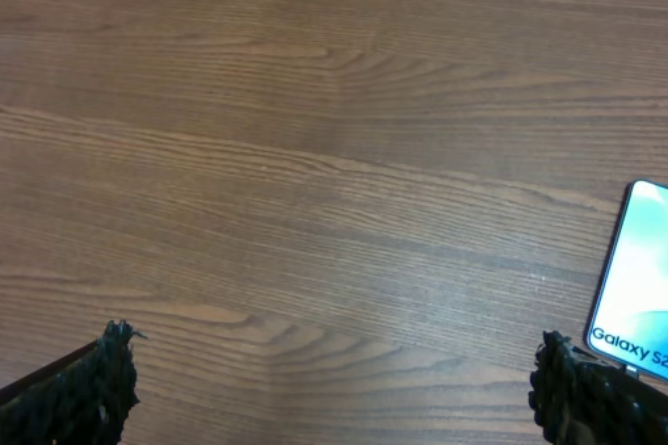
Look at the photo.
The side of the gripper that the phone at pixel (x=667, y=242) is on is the right.
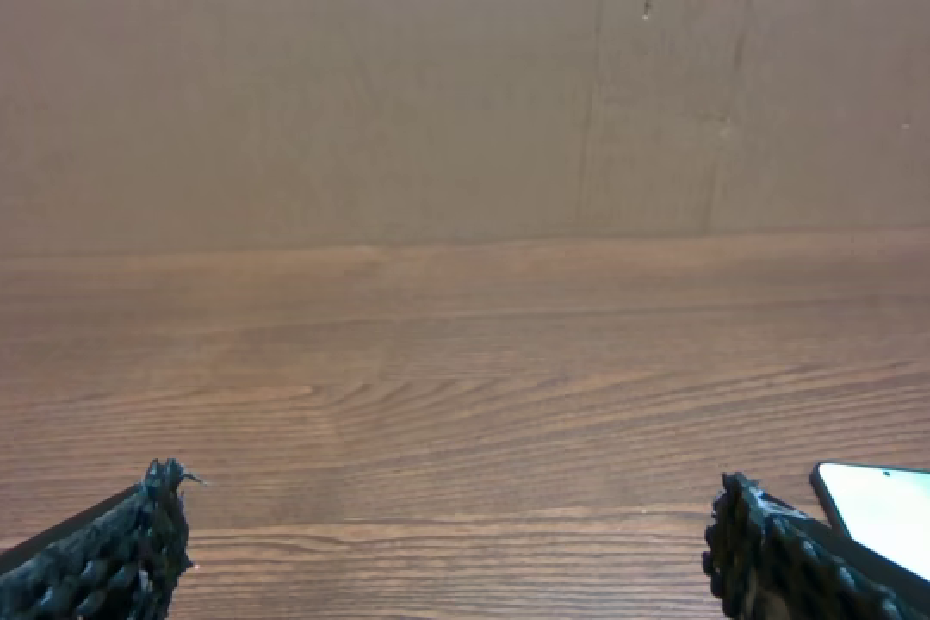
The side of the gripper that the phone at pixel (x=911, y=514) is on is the right.
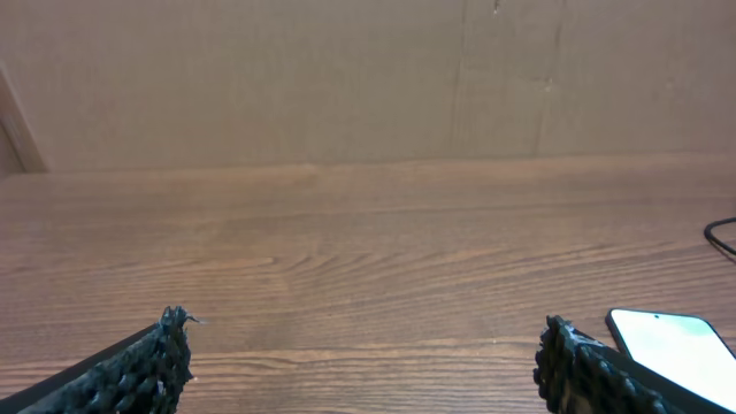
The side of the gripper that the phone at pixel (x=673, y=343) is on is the right.
